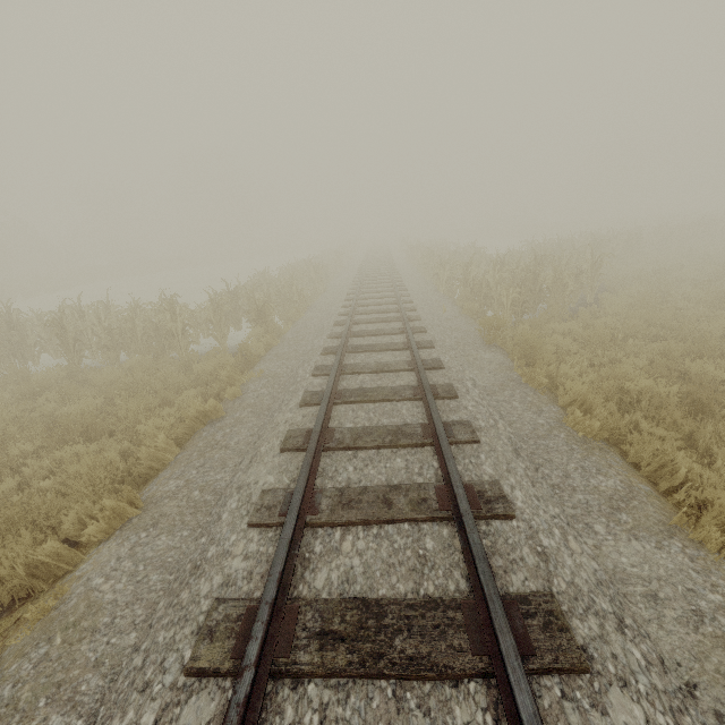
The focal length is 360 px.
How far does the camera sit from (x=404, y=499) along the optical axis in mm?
3584

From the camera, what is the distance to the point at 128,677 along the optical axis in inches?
95.0

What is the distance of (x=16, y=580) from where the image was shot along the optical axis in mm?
3594

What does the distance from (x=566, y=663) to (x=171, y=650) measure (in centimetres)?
256

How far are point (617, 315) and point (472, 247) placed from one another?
13.2m

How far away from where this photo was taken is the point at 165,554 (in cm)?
343

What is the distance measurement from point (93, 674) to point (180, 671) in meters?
0.72

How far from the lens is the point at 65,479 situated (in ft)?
15.6

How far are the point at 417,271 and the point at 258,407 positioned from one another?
16845 mm

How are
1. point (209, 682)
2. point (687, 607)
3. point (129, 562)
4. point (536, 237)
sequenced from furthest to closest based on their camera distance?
1. point (536, 237)
2. point (129, 562)
3. point (687, 607)
4. point (209, 682)

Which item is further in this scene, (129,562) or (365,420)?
(365,420)

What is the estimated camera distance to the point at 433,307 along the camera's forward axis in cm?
1227

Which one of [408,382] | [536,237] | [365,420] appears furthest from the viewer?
[536,237]

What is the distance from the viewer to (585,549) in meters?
3.09

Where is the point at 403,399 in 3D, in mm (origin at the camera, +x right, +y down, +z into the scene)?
(645, 574, 5652)

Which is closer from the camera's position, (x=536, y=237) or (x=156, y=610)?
(x=156, y=610)

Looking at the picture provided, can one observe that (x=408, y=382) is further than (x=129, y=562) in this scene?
Yes

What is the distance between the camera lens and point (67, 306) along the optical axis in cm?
1095
